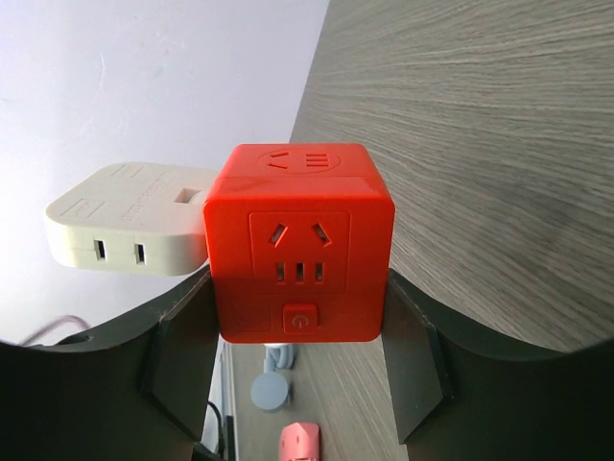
1. Which sits further from the lens, the white plug at (129, 219) or the surface at (205, 190)?
the surface at (205, 190)
2. In this picture, how far from the camera is the surface at (476, 364)? A rough figure will do.
6 cm
3. From where the camera is, is the red socket cube at (299, 241) the more distant one compared to the surface at (507, 318)?
nope
4. How far are the red socket cube at (299, 241) and the white plug at (129, 219) from each other? A rough figure will do.
6 cm
5. distance camera the surface at (239, 266)
A rough figure will do.
12 cm
